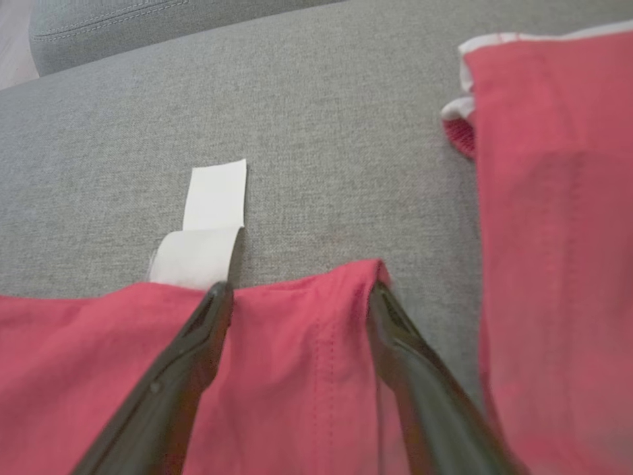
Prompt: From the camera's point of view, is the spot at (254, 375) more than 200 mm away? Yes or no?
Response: No.

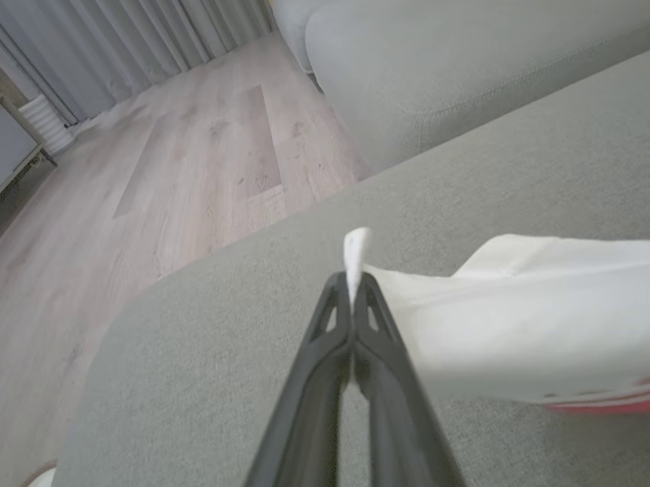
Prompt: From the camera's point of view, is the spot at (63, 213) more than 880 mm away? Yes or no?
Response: Yes.

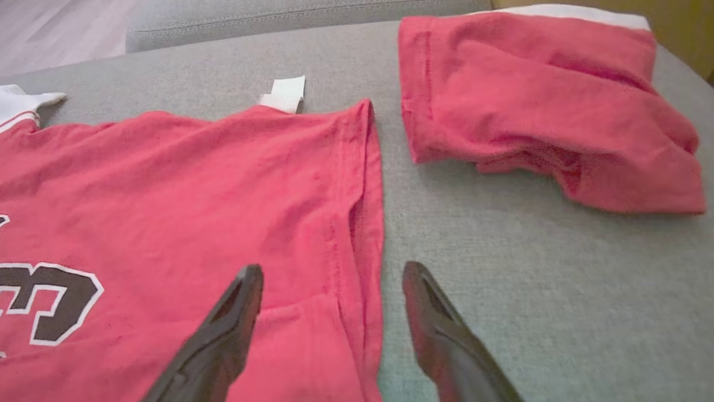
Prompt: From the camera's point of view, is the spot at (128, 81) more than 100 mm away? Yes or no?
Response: Yes.

